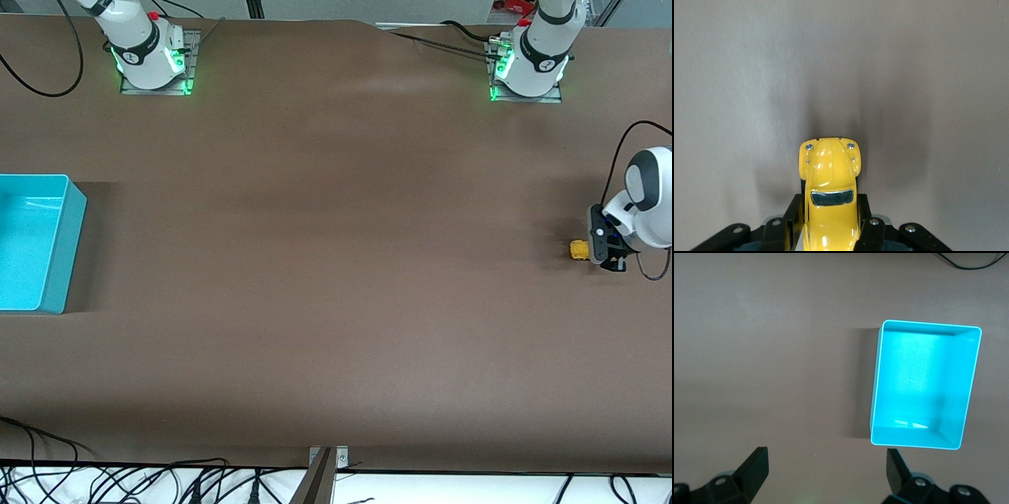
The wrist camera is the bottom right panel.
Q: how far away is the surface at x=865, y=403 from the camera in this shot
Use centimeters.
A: 62.4
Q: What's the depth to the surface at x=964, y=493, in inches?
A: 3.7
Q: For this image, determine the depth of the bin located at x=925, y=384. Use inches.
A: 24.2
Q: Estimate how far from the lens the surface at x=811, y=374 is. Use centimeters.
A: 60.8
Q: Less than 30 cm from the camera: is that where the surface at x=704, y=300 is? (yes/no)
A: no
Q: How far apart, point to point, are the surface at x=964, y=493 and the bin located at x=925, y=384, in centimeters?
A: 55.8
